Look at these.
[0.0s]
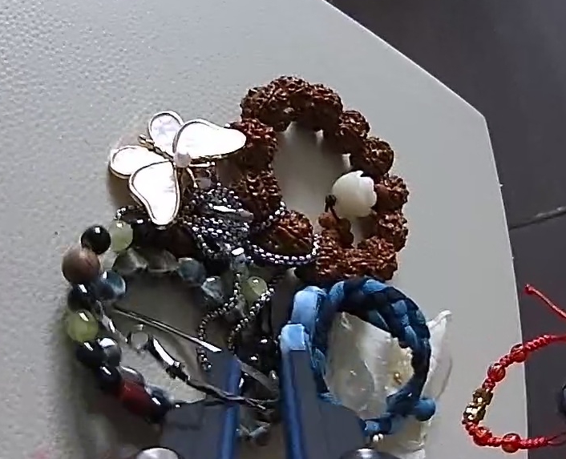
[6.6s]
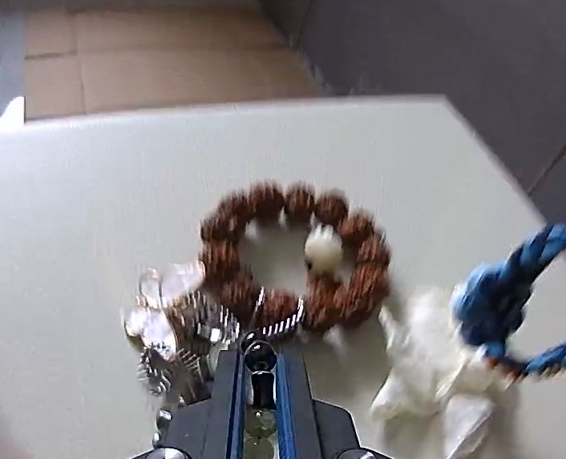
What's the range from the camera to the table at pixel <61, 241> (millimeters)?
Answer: ~209 mm.
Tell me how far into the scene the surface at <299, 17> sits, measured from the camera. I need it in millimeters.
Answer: ~1194 mm.
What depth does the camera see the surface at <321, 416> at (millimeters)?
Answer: ~101 mm.
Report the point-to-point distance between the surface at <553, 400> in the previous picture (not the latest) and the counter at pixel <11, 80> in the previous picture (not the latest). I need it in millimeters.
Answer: ~677 mm.
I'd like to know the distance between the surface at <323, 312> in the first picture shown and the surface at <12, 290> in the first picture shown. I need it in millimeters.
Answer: ~91 mm.
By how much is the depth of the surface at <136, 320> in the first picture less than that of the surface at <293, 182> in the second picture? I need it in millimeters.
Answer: 143 mm.
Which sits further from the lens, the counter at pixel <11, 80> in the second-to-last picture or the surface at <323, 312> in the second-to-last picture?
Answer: The surface at <323, 312> in the second-to-last picture.
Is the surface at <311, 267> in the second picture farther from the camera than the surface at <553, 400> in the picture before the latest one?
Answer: No.
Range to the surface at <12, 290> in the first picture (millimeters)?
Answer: ~109 mm.
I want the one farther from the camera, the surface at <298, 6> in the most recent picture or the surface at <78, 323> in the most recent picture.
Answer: The surface at <298, 6> in the most recent picture.
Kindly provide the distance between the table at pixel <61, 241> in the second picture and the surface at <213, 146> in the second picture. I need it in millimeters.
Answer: ~104 mm.
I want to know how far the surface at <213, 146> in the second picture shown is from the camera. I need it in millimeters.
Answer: ~275 mm.
